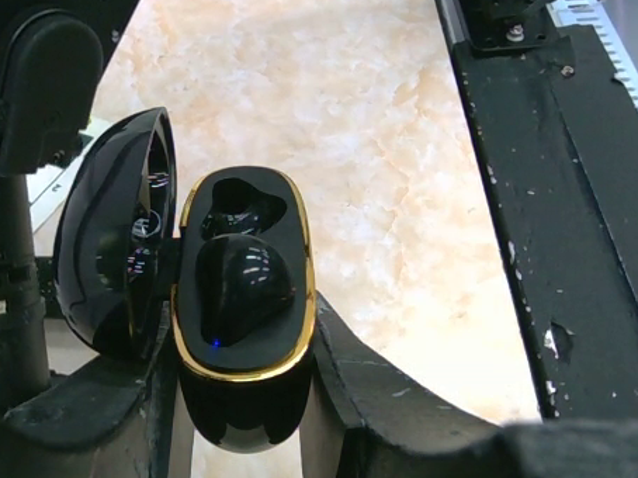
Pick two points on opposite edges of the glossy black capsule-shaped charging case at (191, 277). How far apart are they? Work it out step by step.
Real span: about 4.2 cm
Opposite edges: (65, 209), (309, 342)
Span in pixels = sqrt((309 - 65)^2 + (342 - 209)^2) = 278 px
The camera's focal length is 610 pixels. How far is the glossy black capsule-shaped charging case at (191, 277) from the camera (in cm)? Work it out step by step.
Depth = focal length * real span / span in pixels = 610 * 4.2 / 278 = 9.2 cm
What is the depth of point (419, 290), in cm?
38.0
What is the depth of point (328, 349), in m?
0.103
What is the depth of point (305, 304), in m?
0.093
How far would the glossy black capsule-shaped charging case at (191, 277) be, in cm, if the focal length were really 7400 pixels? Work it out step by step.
Depth = focal length * real span / span in pixels = 7400 * 4.2 / 278 = 111.8 cm
